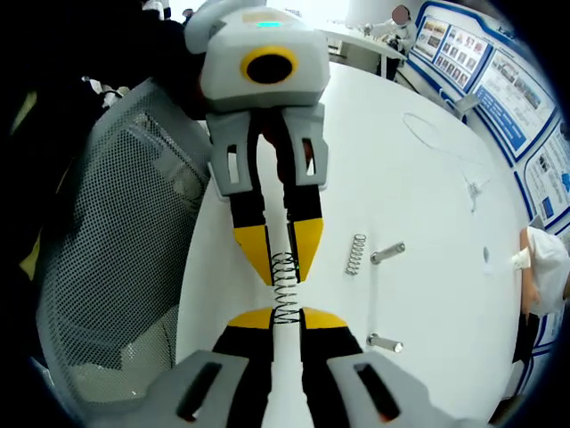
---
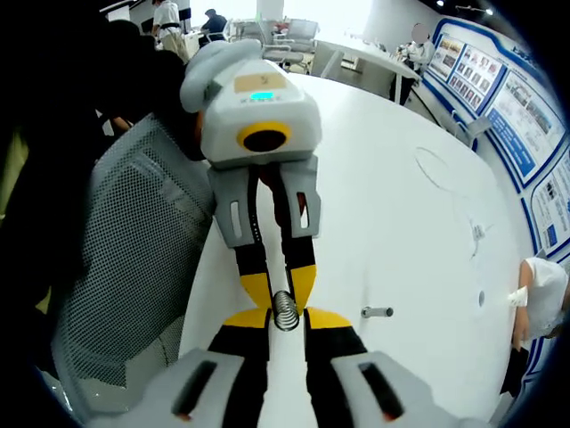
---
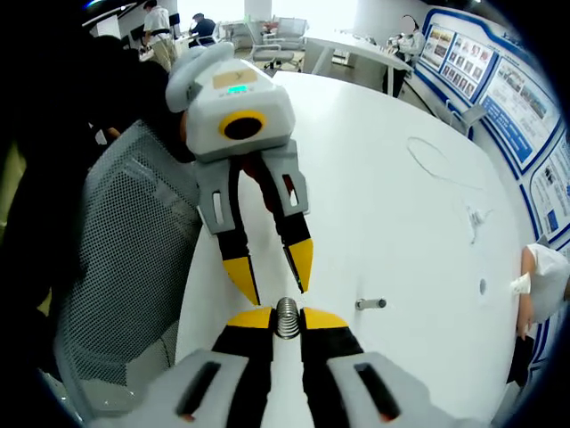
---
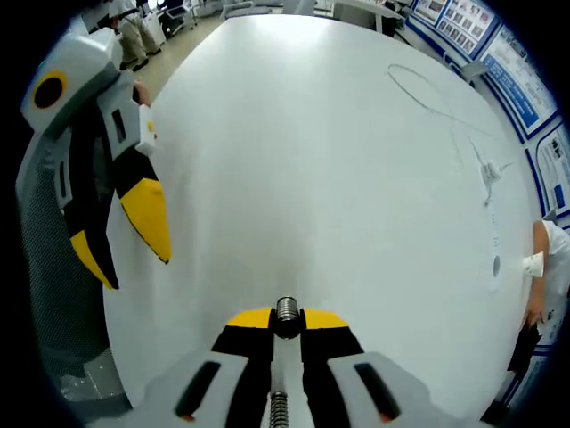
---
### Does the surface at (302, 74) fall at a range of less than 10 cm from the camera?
Nope

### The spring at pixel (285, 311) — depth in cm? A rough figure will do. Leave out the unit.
11

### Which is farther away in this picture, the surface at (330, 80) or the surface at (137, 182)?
surface at (330, 80)

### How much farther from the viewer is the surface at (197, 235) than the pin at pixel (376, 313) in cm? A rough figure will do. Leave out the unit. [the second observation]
8

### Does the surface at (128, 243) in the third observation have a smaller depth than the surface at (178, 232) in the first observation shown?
Yep

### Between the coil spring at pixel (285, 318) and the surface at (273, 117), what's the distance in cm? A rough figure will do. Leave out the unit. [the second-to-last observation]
12

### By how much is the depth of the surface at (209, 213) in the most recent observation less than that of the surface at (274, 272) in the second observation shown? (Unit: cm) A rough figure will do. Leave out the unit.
7

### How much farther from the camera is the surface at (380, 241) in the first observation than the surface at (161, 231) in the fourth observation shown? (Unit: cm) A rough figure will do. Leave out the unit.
15

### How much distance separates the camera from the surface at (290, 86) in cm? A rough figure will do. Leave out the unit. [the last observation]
20

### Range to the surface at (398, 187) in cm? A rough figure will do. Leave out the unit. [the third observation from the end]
33

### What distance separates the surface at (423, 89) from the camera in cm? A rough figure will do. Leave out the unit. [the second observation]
229

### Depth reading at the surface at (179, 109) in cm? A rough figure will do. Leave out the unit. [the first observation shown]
19

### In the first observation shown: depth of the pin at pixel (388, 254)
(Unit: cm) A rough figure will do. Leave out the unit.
19

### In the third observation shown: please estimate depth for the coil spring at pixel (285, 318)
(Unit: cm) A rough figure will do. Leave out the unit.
11

